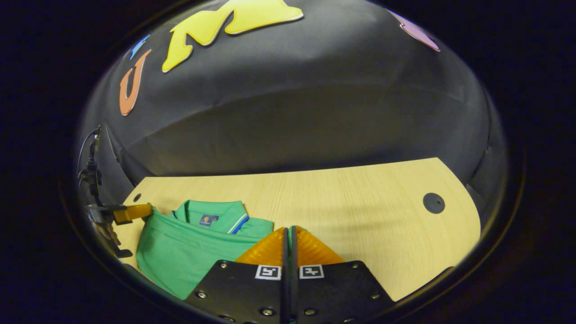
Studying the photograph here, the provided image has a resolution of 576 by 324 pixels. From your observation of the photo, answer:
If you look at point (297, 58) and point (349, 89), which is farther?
point (349, 89)

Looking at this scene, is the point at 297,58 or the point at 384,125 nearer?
the point at 297,58

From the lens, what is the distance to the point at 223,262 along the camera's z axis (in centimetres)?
6.3

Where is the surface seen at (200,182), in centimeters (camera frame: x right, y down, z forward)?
(-23.2, 5.0, 32.8)

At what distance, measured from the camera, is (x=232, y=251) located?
154mm

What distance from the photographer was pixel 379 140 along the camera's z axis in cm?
24.8

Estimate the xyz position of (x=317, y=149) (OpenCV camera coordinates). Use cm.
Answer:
(5.6, -3.7, 27.9)

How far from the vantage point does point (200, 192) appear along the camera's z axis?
0.29 meters

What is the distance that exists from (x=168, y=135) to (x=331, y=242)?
0.45 metres

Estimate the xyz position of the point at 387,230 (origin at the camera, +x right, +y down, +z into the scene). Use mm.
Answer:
(135, 100, 145)

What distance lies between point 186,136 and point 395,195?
1.511ft

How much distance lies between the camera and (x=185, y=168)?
0.35m

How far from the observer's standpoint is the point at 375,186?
220 millimetres

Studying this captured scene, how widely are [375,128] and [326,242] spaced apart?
0.780 ft

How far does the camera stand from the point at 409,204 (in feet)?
0.54

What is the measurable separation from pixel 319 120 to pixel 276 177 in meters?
0.15

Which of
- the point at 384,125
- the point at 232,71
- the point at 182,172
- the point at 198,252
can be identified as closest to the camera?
the point at 198,252

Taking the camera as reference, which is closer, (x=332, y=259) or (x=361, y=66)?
(x=332, y=259)

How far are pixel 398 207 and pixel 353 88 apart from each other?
229 millimetres

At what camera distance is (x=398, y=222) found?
148 mm

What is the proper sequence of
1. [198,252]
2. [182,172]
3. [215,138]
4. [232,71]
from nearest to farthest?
[198,252], [232,71], [215,138], [182,172]

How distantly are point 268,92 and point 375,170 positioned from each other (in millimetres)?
259

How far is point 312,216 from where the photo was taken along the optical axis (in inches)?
7.86
